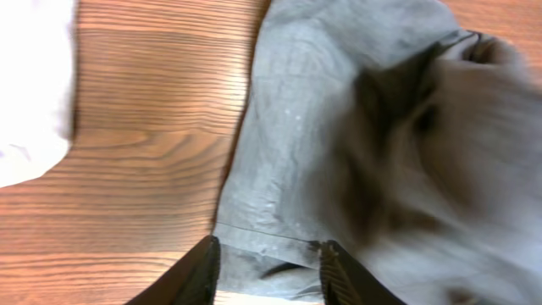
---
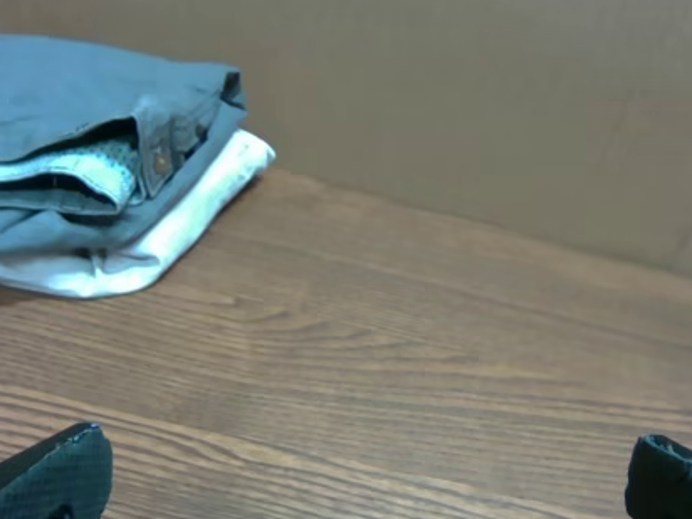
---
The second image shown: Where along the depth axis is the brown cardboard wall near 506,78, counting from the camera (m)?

About 0.542 m

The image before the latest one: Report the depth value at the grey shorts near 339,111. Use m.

About 0.281 m

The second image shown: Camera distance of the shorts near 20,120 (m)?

About 0.349 m

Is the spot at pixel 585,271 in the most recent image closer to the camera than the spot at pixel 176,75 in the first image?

No

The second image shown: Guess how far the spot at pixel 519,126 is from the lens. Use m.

About 0.566 m

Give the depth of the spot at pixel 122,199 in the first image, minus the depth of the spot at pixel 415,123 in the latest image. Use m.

-0.314 m

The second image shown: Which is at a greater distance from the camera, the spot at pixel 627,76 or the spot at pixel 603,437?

The spot at pixel 627,76

